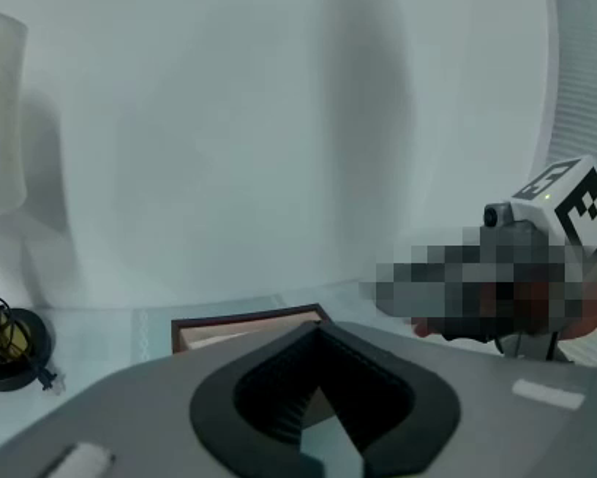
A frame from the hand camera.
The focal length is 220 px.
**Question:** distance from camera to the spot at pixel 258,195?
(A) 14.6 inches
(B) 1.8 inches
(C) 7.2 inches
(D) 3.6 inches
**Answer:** A

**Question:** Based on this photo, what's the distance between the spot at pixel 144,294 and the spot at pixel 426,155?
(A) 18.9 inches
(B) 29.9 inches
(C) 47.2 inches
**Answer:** B

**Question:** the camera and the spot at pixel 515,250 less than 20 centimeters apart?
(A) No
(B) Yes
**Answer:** B

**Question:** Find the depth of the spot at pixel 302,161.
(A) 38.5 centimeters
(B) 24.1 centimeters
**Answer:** A

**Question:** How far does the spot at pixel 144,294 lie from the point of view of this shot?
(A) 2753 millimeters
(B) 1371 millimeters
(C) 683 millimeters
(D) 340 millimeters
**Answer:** D

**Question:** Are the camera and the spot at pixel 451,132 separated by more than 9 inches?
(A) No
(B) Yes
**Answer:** B

